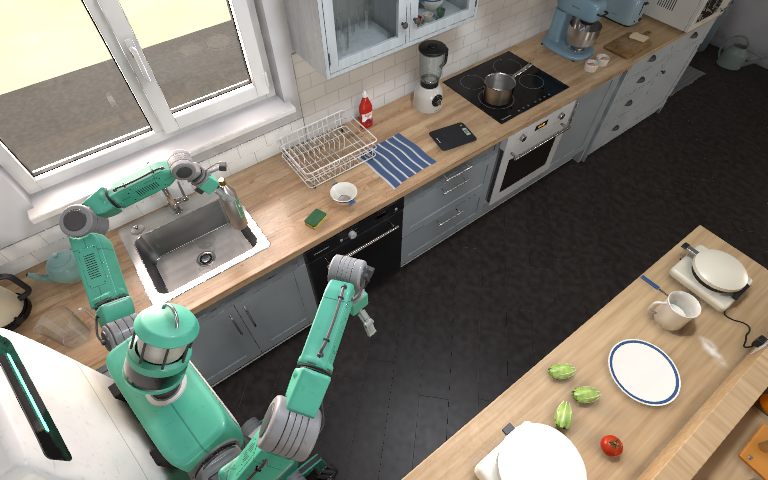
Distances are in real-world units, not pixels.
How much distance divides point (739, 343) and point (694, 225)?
1824mm

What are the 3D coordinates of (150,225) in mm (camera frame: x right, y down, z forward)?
(-1092, -68, 2027)

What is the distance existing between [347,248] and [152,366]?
1.35m

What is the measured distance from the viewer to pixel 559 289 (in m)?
2.86

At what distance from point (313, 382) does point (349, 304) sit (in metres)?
0.18

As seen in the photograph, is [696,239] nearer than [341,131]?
Yes

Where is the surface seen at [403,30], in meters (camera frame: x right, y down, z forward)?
(0.086, -0.919, 1.899)

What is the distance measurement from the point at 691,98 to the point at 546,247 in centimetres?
244.8

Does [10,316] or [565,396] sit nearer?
[565,396]

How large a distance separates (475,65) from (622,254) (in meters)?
1.65

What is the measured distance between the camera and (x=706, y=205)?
3.28 metres

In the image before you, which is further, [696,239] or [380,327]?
[380,327]

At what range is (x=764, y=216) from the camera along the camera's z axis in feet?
10.55

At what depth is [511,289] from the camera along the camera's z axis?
2.86m

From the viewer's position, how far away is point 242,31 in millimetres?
1847

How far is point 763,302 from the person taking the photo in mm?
1773

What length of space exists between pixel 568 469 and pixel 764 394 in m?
0.89

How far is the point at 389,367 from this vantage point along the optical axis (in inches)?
100.35

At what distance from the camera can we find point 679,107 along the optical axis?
399.5 cm

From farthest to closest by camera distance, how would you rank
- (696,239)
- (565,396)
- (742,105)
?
1. (742,105)
2. (696,239)
3. (565,396)

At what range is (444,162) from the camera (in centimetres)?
227.2

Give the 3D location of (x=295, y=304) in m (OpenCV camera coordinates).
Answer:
(-0.477, 0.347, 2.333)

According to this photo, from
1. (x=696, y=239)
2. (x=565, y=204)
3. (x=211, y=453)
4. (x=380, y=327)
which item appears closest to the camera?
(x=211, y=453)
